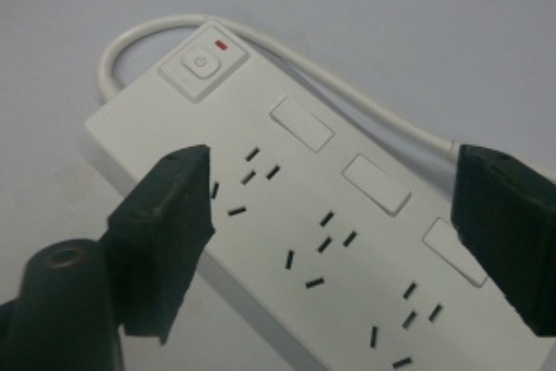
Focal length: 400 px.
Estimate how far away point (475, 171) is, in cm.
9.1
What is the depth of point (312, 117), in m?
0.188
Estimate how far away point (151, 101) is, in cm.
19.1
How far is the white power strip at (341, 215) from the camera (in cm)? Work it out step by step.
Actual span ~ 9.6 cm
Edge pixels: (243, 313), (396, 162)
Span in the image = sqrt((396 - 243)**2 + (313 - 162)**2) = 215 px
Distance = focal length * actual span / span in the image = 400 * 9.6 / 215 = 17.9 cm
